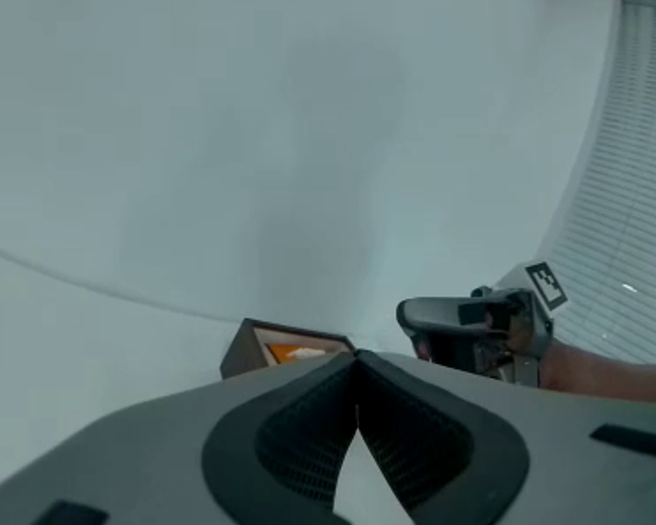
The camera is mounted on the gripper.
From this vantage point, how far off is the point at (x=156, y=246)?
The point at (x=156, y=246) has a depth from the camera of 39.0 cm.
Tell me how far into the scene the point at (x=386, y=292) sits, measured from the camera.
The point at (x=386, y=292) lies at roughly 66.6 cm from the camera.
How far apart are the point at (x=156, y=246) and the point at (x=522, y=147) in real space, point to point?
Measured point to point, the point at (x=156, y=246) and the point at (x=522, y=147) are 92.6 cm apart.
